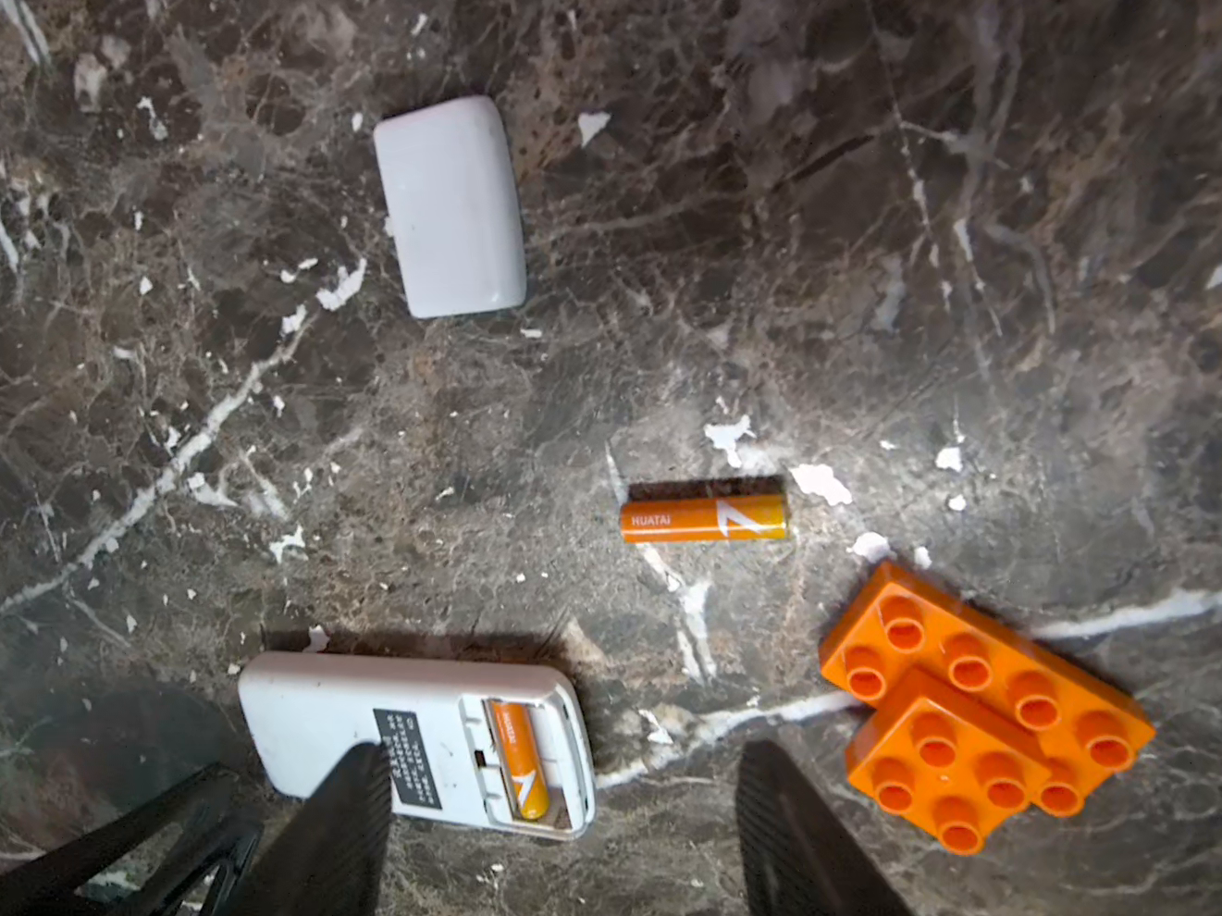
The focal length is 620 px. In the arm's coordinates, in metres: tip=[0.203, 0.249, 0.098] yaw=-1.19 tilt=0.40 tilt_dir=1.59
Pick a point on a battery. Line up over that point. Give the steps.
Battery: pixel (751, 515)
Going straight down, the gripper lands at: (663, 523)
Offset right in the image: about 0.021 m
Offset up in the image: about 0.006 m
Image right, in the arm's axes = (cos(yaw), sin(yaw)) = (cos(-1.19), sin(-1.19)) = (0.372, -0.928)
Image up, in the arm's axes = (-sin(yaw), cos(yaw)) = (0.928, 0.372)
Move = offset right * image right + offset up * image up = 0.021 * (0.372, -0.928) + 0.006 * (0.928, 0.372) = (0.013, -0.017) m
Goal = tip + move = (0.203, 0.249) + (0.013, -0.017) = (0.216, 0.232) m
Length of the move = sqrt(0.013^2 + (-0.017)^2) = 0.021 m
Lined up before the move (within 0.02 m)? 0.021 >= 0.02, so no
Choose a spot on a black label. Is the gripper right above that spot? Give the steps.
Black label: pixel (413, 793)
Going straight down, the gripper lands at: (663, 523)
Offset right in the image: about -0.079 m
Offset up in the image: about -0.105 m
Image right, in the arm's axes = (cos(yaw), sin(yaw)) = (cos(-1.19), sin(-1.19)) = (0.372, -0.928)
Image up, in the arm's axes = (-sin(yaw), cos(yaw)) = (0.928, 0.372)
Move = offset right * image right + offset up * image up = -0.079 * (0.372, -0.928) + (-0.105) * (0.928, 0.372) = (-0.127, 0.034) m
Goal = tip + move = (0.203, 0.249) + (-0.127, 0.034) = (0.076, 0.283) m
Length of the move = sqrt((-0.127)^2 + 0.034^2) = 0.131 m
Lined up (within 0.02 m)? 0.131 >= 0.02, so no
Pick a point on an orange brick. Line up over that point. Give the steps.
Orange brick: pixel (906, 627)
Going straight down, the gripper lands at: (663, 523)
Offset right in the image: about 0.059 m
Offset up in the image: about -0.015 m
Image right, in the arm's axes = (cos(yaw), sin(yaw)) = (cos(-1.19), sin(-1.19)) = (0.372, -0.928)
Image up, in the arm's axes = (-sin(yaw), cos(yaw)) = (0.928, 0.372)
Move = offset right * image right + offset up * image up = 0.059 * (0.372, -0.928) + (-0.015) * (0.928, 0.372) = (0.008, -0.060) m
Goal = tip + move = (0.203, 0.249) + (0.008, -0.060) = (0.211, 0.189) m
Length of the move = sqrt(0.008^2 + (-0.060)^2) = 0.061 m
Lined up before the move (within 0.02 m)? 0.061 >= 0.02, so no
